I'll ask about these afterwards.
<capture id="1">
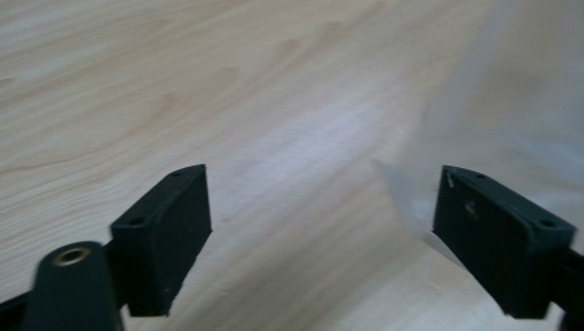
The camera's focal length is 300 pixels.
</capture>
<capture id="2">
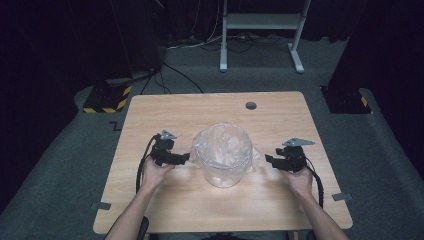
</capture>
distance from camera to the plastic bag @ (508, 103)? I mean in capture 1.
That's 20.3 centimetres.

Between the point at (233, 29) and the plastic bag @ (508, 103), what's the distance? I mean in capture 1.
I'd say 19.7 centimetres.

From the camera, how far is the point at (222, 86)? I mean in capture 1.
Approximately 18.8 centimetres.

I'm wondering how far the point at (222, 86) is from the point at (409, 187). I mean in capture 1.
Estimated: 12.8 centimetres.

